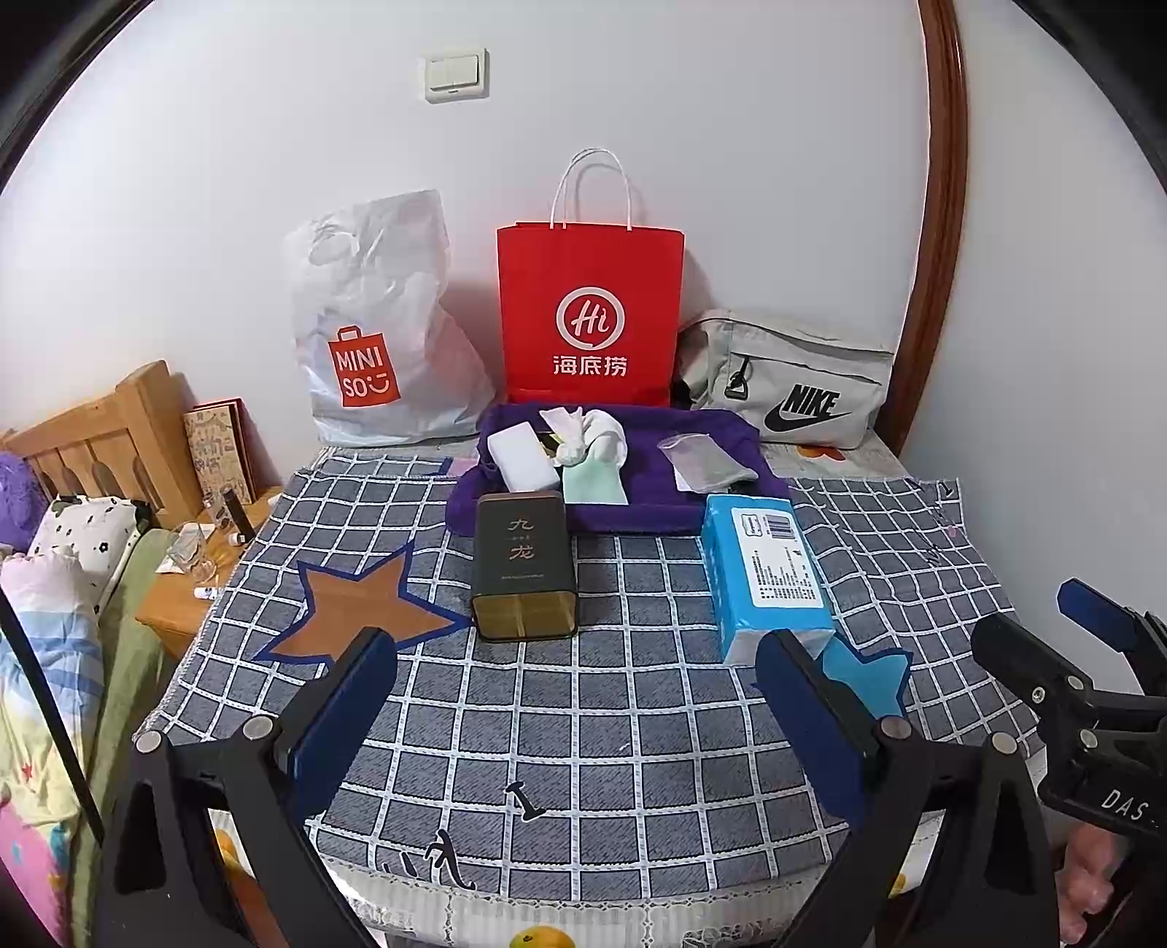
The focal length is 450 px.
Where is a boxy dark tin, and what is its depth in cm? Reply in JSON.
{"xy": [522, 566], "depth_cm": 33.5}
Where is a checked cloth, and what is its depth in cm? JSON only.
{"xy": [621, 730], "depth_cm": 29.4}
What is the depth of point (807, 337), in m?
0.544
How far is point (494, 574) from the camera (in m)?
0.328
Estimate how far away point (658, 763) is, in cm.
27.2
